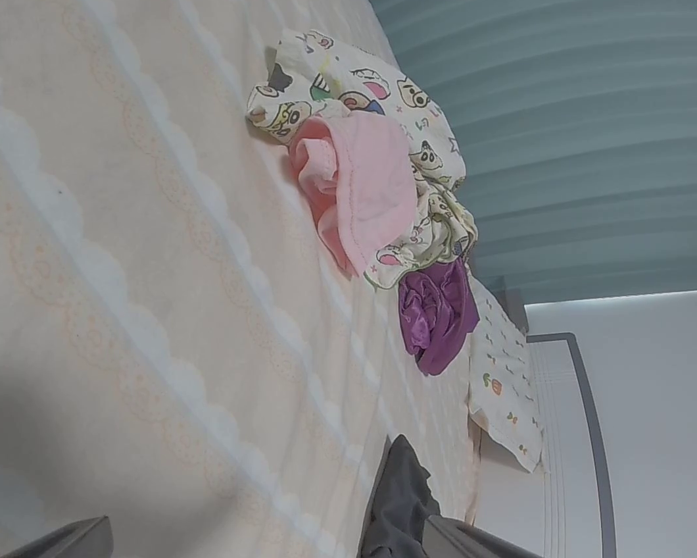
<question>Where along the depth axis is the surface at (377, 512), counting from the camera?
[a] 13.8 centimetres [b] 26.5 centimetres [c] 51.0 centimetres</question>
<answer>b</answer>
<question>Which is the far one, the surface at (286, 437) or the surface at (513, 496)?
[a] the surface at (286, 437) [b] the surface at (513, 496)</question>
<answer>b</answer>
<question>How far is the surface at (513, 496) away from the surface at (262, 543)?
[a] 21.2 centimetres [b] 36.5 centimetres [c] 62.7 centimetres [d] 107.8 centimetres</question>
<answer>d</answer>
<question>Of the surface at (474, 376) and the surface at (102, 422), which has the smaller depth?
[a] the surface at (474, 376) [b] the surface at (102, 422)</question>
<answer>b</answer>
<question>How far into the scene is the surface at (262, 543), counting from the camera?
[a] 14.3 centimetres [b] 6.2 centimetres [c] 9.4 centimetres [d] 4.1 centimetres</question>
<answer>a</answer>
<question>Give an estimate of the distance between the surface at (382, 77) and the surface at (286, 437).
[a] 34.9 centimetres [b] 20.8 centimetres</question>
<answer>a</answer>
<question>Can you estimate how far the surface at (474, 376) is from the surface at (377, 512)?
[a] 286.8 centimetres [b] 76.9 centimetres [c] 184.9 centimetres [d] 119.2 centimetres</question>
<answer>b</answer>
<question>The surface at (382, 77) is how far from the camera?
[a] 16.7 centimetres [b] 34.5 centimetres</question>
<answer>b</answer>
